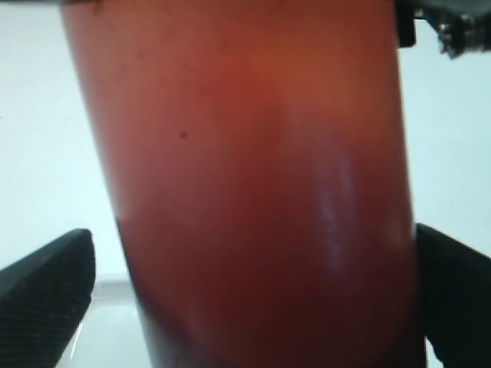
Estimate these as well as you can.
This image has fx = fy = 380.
The bottle at (246, 116) sits 6.2 centimeters from the gripper's fingertips.
